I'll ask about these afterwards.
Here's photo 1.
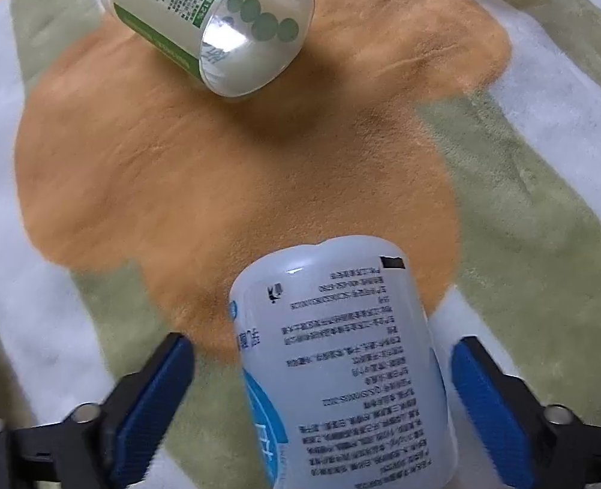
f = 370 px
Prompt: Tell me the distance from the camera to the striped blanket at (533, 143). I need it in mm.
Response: The distance between the lens and the striped blanket at (533, 143) is 145 mm.

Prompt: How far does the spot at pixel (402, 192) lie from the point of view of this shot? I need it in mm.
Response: The estimated depth of the spot at pixel (402, 192) from the camera is 149 mm.

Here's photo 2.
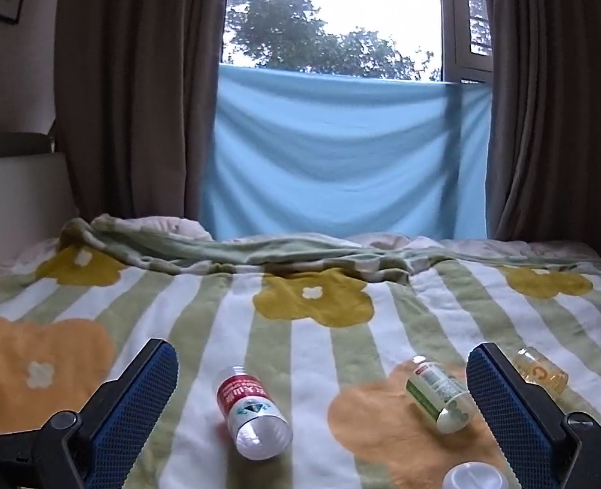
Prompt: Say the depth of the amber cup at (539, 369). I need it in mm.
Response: The distance between the lens and the amber cup at (539, 369) is 409 mm.

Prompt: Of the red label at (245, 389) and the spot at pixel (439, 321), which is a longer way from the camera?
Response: In this photo, of the red label at (245, 389) and the spot at pixel (439, 321), the more distant one is the spot at pixel (439, 321).

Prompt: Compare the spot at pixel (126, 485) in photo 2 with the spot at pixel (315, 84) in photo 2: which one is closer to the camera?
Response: Comparing the spot at pixel (126, 485) in photo 2 and the spot at pixel (315, 84) in photo 2, the smaller distance from the camera belongs to the spot at pixel (126, 485) in photo 2.

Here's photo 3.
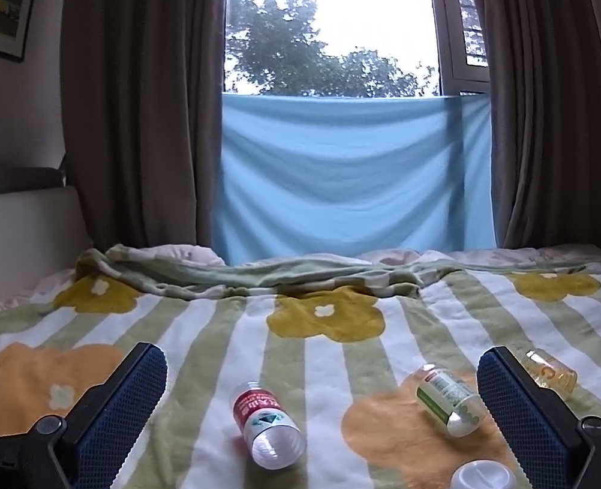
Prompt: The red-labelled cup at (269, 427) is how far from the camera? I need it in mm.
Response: From the lens, the red-labelled cup at (269, 427) is about 356 mm away.

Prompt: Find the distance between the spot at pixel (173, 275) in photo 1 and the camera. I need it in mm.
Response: The camera's distance to the spot at pixel (173, 275) in photo 1 comes out to 150 mm.

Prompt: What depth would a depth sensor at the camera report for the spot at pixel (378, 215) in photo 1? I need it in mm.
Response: The camera is separated from the spot at pixel (378, 215) in photo 1 by 149 mm.

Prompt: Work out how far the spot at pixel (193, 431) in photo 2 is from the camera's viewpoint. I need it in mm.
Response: Relative to the camera, the spot at pixel (193, 431) in photo 2 sits at a depth of 391 mm.

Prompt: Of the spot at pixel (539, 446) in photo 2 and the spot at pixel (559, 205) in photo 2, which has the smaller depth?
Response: Between the spot at pixel (539, 446) in photo 2 and the spot at pixel (559, 205) in photo 2, the lens is nearest to the spot at pixel (539, 446) in photo 2.

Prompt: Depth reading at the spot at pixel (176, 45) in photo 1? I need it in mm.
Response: The range from the camera to the spot at pixel (176, 45) in photo 1 is 126 mm.

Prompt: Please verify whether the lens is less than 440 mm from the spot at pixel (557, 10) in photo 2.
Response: No

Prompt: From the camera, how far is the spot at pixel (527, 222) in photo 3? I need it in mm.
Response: The camera's distance to the spot at pixel (527, 222) in photo 3 comes out to 1170 mm.

